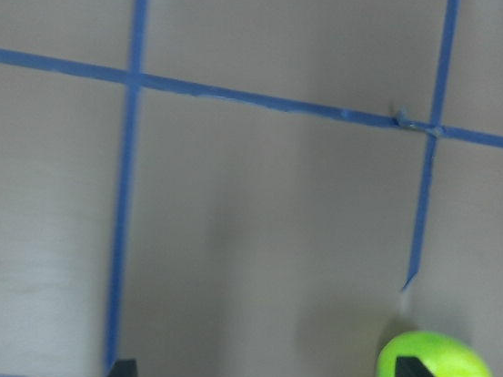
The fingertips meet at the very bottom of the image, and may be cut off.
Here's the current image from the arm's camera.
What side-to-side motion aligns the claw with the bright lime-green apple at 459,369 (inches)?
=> Right: 6.5in
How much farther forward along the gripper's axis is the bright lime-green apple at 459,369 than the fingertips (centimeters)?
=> ~15.7cm
